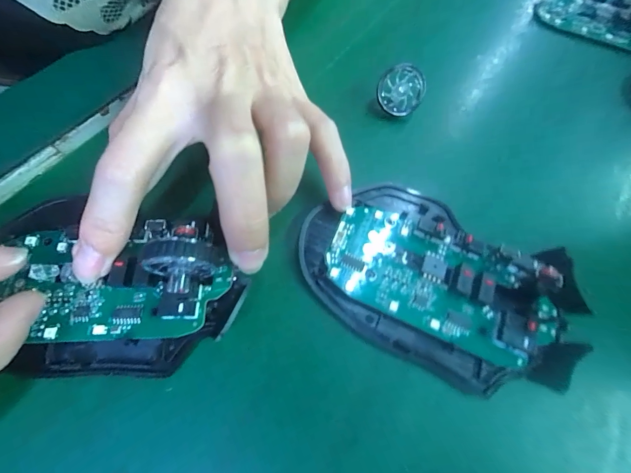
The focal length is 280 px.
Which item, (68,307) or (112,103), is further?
(112,103)

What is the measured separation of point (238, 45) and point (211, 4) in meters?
0.02

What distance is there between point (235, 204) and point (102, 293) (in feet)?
0.23

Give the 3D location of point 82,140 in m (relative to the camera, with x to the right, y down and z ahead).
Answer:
(-0.126, -0.052, 0.153)

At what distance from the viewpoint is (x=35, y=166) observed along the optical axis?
14.1 centimetres

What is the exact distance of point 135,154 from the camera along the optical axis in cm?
10.0

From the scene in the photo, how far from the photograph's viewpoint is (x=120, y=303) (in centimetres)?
11.1

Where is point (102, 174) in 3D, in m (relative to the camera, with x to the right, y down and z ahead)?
(-0.074, -0.021, 0.099)

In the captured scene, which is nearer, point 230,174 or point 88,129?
point 230,174

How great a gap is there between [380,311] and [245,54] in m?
0.12

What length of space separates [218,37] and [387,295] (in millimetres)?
128

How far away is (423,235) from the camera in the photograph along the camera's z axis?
128 millimetres

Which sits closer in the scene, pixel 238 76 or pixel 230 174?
pixel 230 174

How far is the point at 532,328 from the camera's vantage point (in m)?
0.11

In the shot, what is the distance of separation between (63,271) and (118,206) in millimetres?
41

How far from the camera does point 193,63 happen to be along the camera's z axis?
4.33 inches

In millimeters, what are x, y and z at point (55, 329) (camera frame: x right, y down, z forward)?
(-97, 35, 106)

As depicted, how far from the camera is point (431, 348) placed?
11.4 centimetres

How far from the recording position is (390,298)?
11.6cm

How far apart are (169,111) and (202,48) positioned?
0.03m

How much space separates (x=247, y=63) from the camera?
119 mm

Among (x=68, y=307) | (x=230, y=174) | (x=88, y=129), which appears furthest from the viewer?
(x=88, y=129)

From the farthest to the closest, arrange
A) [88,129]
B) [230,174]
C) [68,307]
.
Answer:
[88,129], [68,307], [230,174]
